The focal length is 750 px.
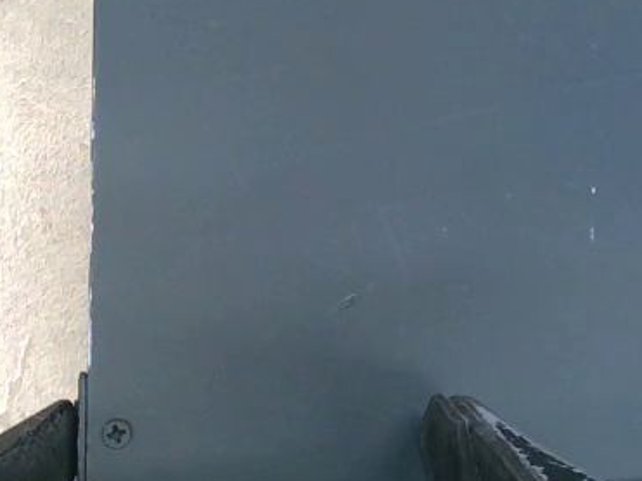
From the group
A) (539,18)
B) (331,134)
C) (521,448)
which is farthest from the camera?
(539,18)

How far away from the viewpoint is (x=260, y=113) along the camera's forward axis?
0.520ft

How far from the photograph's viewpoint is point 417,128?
0.167 metres

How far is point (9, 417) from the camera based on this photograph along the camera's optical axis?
17.0 cm

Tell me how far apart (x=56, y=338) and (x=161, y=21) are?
7.8 cm

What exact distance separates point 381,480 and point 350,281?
1.61 inches

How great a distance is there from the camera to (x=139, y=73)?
0.154 metres

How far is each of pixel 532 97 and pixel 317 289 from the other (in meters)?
0.070

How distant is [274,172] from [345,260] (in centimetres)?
2.4

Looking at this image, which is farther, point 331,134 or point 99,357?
point 331,134

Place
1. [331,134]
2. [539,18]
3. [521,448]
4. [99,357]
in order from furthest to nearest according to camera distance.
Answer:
[539,18]
[331,134]
[99,357]
[521,448]

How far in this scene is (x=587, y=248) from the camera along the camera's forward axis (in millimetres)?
171

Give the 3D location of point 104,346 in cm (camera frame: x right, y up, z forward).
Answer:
(-4.1, -2.0, 13.9)

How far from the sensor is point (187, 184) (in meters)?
0.151

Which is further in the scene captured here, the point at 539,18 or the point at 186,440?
the point at 539,18

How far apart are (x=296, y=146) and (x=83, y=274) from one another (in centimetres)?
6.5

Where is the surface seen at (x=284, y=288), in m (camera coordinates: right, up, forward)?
(-0.007, -0.010, 0.151)

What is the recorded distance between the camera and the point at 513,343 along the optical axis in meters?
0.161

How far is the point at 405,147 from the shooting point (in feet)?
0.542

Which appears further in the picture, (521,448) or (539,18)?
(539,18)

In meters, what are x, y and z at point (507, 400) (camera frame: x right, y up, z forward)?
(0.040, -0.034, 0.157)

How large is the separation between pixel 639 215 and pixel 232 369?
0.335 feet

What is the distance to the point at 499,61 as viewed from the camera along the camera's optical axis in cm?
17.6
